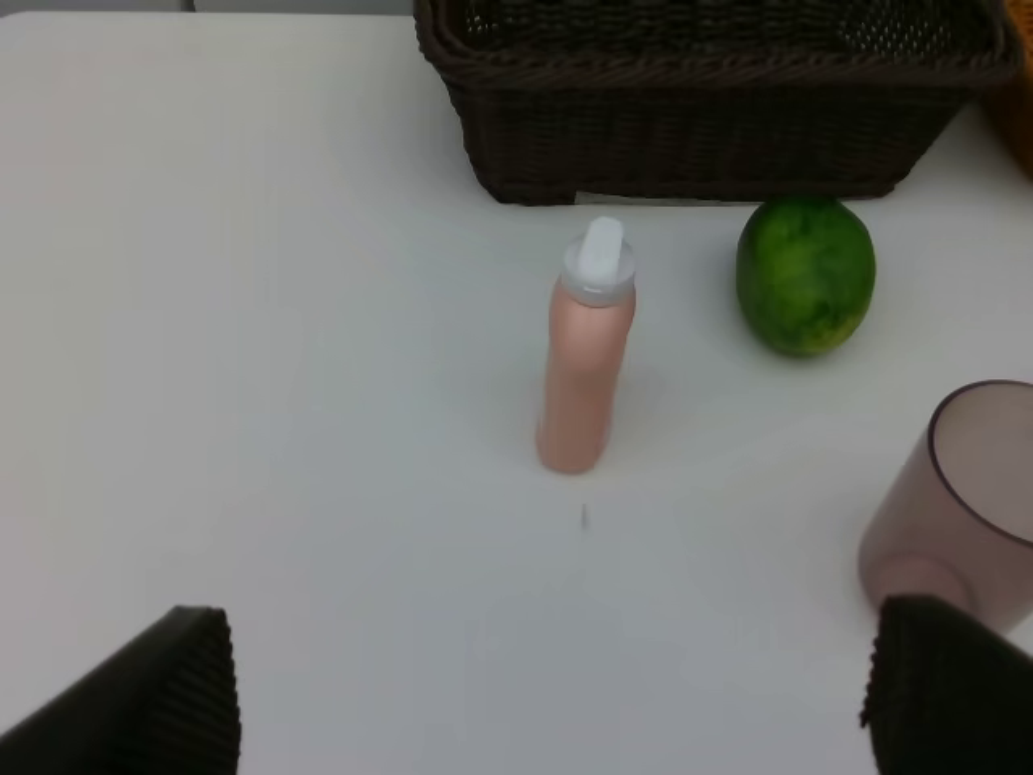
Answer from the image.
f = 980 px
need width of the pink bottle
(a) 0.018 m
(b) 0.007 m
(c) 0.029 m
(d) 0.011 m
(c) 0.029 m
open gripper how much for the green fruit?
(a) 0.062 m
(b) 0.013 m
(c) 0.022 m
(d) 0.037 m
(a) 0.062 m
